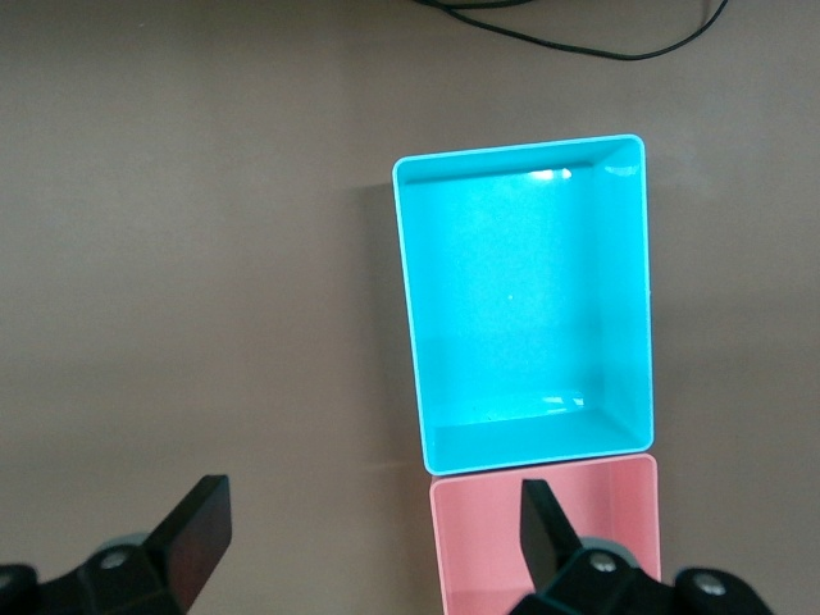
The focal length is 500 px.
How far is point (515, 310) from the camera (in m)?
0.59
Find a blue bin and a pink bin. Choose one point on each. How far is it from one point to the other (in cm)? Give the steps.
Blue bin: at (525, 246), depth ≈ 57.6 cm
Pink bin: at (607, 496), depth ≈ 62.2 cm
Gap in the image plane ≈ 33.0 cm
Depth gap = 62.2 − 57.6 = 4.6 cm
Straight-line distance = √(gap in the image plane² + depth gap²) = √(33.0² + 4.6²) = 33.3 cm
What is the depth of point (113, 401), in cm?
58.7
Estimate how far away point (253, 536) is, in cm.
61.7
